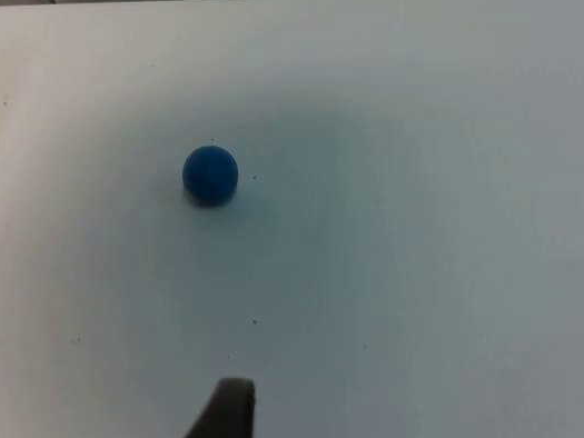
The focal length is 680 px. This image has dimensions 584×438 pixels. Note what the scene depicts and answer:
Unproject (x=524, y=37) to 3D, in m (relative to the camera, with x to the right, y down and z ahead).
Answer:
(0.225, -0.176, 0.676)

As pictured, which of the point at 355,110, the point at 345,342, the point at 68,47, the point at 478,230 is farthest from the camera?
the point at 68,47

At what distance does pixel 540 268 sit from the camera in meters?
0.48

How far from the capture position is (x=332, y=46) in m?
0.68

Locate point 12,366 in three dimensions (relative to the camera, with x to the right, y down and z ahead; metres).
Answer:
(-0.179, 0.095, 0.432)

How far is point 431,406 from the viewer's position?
0.41 metres

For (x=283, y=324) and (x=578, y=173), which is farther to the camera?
(x=578, y=173)

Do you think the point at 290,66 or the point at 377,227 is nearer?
the point at 377,227

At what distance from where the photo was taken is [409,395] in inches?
16.17

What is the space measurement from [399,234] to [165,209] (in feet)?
0.59

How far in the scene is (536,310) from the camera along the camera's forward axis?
0.45 metres

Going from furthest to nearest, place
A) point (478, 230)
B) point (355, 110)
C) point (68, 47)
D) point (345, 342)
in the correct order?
point (68, 47) → point (355, 110) → point (478, 230) → point (345, 342)

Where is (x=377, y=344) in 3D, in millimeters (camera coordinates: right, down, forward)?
(55, 81, 437)

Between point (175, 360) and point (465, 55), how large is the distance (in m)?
0.41

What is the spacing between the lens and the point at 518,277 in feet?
1.54

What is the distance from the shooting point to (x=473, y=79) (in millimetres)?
631

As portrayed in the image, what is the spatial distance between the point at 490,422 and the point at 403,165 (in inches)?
8.96

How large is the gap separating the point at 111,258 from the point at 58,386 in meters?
0.11

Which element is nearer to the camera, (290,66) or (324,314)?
(324,314)

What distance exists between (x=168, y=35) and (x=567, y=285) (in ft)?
1.49

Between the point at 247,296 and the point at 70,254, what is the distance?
0.453ft

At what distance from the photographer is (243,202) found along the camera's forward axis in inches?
20.82

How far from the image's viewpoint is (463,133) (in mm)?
578
